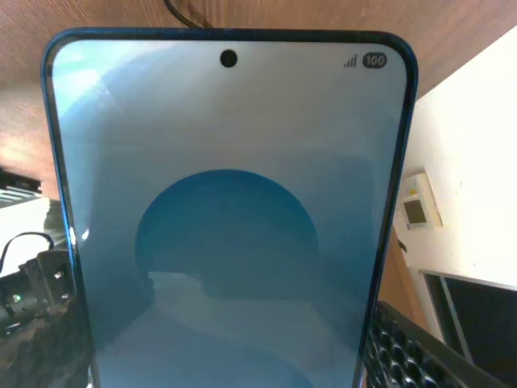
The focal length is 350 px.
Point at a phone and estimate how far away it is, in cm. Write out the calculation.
Position in the image: (229, 129)
Endpoints: (64, 208), (393, 208)
Span in the image = 393 - 64 = 329 px
Actual span ≈ 7.6 cm
Depth = focal length · actual span / span in the image = 350 · 7.6 / 329 = 8.1 cm
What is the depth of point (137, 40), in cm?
6.9
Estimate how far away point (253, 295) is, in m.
0.088
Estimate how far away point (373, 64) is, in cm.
6.9
